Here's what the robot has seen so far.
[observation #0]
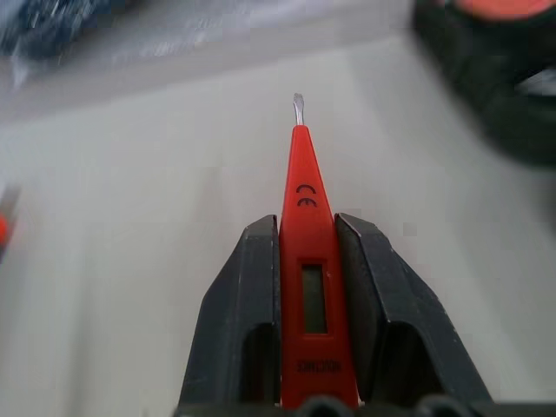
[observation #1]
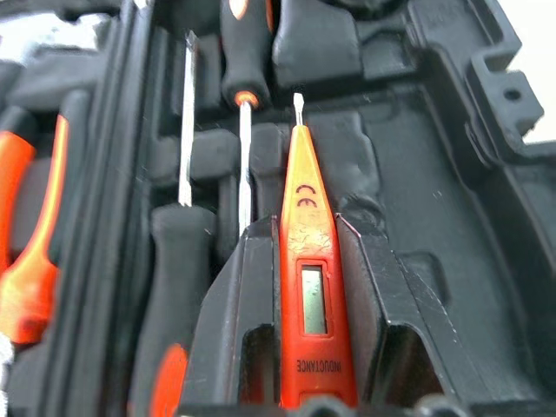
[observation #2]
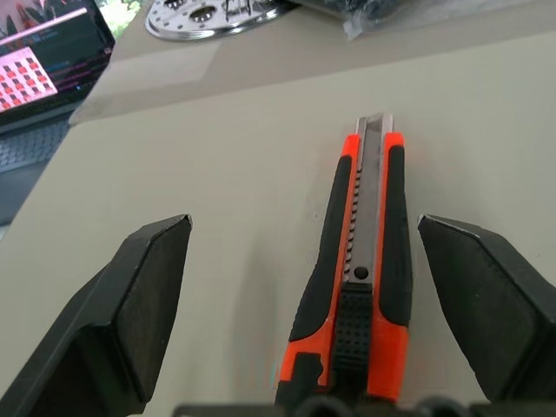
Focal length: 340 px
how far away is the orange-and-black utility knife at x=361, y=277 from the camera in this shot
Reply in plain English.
Seen from the camera, the orange-and-black utility knife at x=361, y=277 lies at a depth of 12.3 centimetres.

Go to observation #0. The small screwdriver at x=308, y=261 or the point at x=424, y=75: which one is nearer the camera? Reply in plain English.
For the small screwdriver at x=308, y=261 versus the point at x=424, y=75, closer to the camera is the small screwdriver at x=308, y=261.

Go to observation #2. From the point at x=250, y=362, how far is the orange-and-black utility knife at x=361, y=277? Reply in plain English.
In the real scene, the point at x=250, y=362 and the orange-and-black utility knife at x=361, y=277 are separated by 5.2 centimetres, point to point.

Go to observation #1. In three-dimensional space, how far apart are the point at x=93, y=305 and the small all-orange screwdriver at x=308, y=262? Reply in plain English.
Measured point to point, the point at x=93, y=305 and the small all-orange screwdriver at x=308, y=262 are 6.9 centimetres apart.

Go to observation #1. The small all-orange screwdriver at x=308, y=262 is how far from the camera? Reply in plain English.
From the lens, the small all-orange screwdriver at x=308, y=262 is about 8.7 centimetres away.

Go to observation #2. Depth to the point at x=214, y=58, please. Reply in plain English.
The z-distance from the camera to the point at x=214, y=58 is 30.1 centimetres.

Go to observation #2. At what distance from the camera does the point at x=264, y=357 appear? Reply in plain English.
The camera sees the point at x=264, y=357 at a depth of 12.8 centimetres.

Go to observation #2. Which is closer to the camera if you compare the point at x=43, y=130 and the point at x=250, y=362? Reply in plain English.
In the comparison between the point at x=43, y=130 and the point at x=250, y=362, the closer to the camera is the point at x=250, y=362.

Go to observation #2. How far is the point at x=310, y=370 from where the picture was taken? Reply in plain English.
The estimated depth of the point at x=310, y=370 from the camera is 10.4 centimetres.

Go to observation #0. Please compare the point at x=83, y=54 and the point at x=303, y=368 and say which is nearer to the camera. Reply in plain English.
Of the point at x=303, y=368 and the point at x=83, y=54, the one nearer the lens is the point at x=303, y=368.

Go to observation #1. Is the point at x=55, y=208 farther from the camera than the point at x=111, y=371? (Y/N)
Y.

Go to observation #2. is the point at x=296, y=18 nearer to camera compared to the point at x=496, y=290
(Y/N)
N.

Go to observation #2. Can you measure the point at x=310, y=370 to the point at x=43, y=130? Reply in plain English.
The real-world distance between the point at x=310, y=370 and the point at x=43, y=130 is approximately 81.8 centimetres.

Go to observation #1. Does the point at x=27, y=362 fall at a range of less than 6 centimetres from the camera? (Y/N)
N.

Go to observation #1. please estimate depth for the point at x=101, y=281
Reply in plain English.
Relative to the camera, the point at x=101, y=281 sits at a depth of 10.8 centimetres.

